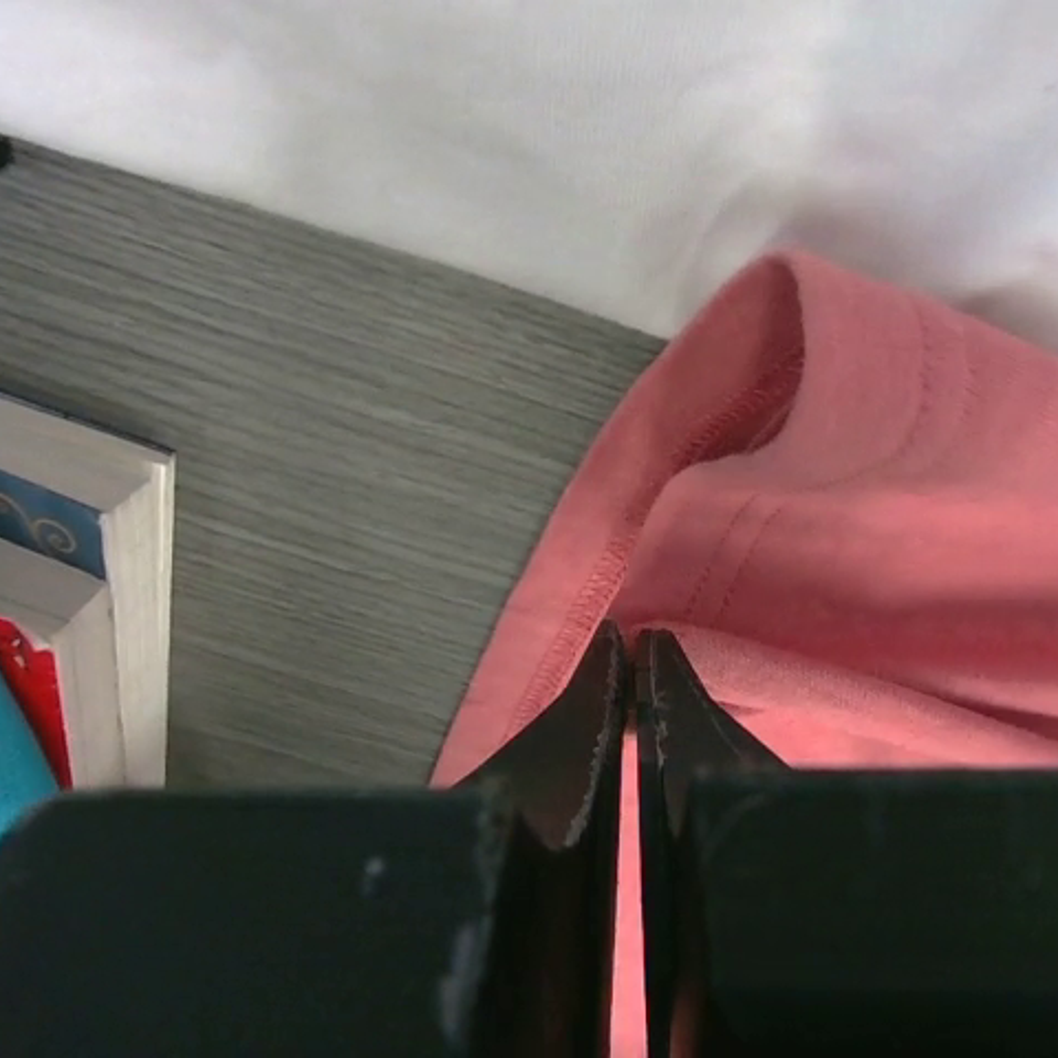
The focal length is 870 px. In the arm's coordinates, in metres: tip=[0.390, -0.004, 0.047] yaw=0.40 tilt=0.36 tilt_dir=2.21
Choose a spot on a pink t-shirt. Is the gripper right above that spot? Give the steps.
Pink t-shirt: pixel (915, 538)
Going straight down, the gripper lands at: (643, 600)
Offset right in the image ≈ 0.047 m
Offset up in the image ≈ 0.015 m
Image right, in the arm's axes = (cos(yaw), sin(yaw)) = (cos(0.40), sin(0.40)) = (0.921, 0.389)
Image up, in the arm's axes = (-sin(yaw), cos(yaw)) = (-0.389, 0.921)
Move = offset right × image right + offset up × image up = 0.047 × (0.921, 0.389) + 0.015 × (-0.389, 0.921) = (0.037, 0.032) m
Target = tip + move = (0.390, -0.004) + (0.037, 0.032) = (0.427, 0.028) m
Distance to move = √(0.037² + 0.032²) = 0.049 m
Lined up (within 0.02 m)? 0.049 ≥ 0.02, so no
